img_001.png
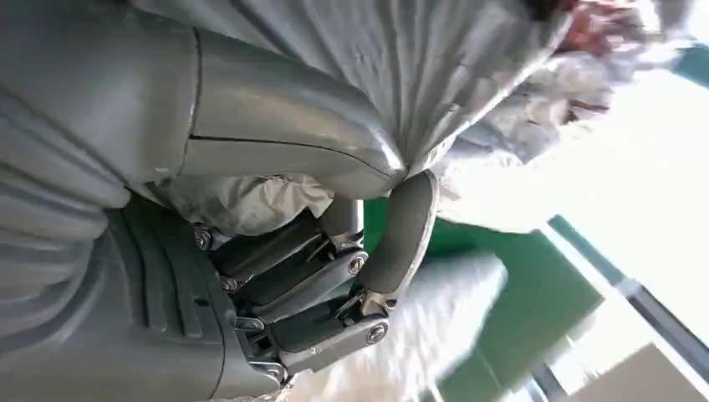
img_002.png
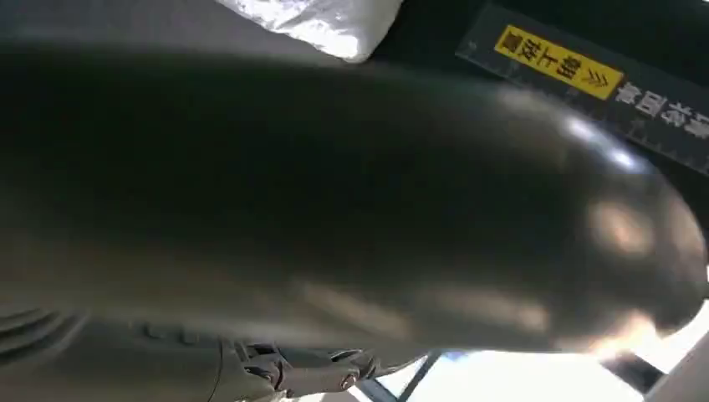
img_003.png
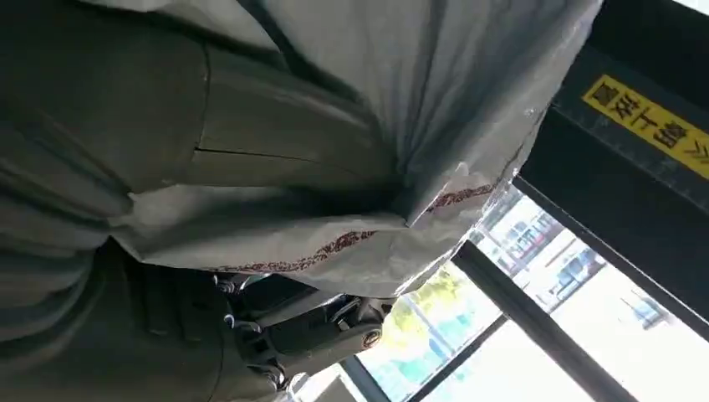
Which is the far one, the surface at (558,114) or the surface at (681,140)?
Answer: the surface at (558,114)
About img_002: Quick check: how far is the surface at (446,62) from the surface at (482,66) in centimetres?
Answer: 3 cm
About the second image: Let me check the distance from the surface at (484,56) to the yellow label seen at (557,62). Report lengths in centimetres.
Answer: 6 cm
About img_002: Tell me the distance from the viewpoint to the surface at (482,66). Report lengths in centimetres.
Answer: 31 cm
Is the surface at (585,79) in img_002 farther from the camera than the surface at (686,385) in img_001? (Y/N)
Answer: N
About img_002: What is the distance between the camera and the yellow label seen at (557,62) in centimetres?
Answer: 28 cm
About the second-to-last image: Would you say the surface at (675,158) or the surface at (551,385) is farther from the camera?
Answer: the surface at (551,385)
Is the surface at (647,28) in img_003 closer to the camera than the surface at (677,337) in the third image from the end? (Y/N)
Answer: Y
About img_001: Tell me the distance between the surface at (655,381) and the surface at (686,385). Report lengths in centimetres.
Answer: 16 cm
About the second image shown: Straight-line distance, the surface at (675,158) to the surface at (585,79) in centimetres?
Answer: 8 cm
